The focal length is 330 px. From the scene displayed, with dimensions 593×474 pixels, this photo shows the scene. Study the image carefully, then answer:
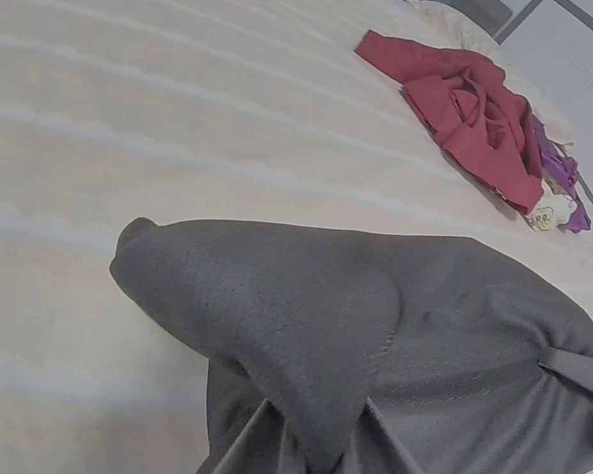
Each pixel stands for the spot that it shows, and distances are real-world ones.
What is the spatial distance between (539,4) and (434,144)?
134.9 cm

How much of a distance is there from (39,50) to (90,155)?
123 mm

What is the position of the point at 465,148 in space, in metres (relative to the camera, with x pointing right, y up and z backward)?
(0.222, 0.116, -0.394)

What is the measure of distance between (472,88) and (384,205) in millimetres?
304

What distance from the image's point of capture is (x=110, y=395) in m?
0.134

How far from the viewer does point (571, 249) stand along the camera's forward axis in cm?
51.9

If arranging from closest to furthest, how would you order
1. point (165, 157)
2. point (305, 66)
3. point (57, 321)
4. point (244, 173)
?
point (57, 321) < point (165, 157) < point (244, 173) < point (305, 66)

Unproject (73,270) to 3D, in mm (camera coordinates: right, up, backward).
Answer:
(-114, -18, -152)

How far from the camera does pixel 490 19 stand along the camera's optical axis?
47.51 inches

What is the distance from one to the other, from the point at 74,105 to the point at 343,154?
23.0 centimetres

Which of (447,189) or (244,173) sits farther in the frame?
(447,189)

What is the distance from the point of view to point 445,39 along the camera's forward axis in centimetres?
93.2

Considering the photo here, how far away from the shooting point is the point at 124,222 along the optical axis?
177mm

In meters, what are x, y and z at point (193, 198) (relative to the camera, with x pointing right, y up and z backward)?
(-0.066, 0.024, -0.207)

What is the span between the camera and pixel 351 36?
0.513 m

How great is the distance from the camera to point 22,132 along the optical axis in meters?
0.168

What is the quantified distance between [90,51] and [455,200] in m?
0.405

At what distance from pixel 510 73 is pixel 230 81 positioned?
923 mm

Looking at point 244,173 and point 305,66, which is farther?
point 305,66

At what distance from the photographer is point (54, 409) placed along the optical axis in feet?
0.387

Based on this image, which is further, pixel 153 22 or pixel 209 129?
pixel 153 22

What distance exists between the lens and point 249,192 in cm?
23.2

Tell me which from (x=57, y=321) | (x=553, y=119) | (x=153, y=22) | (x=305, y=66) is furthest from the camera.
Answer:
(x=553, y=119)
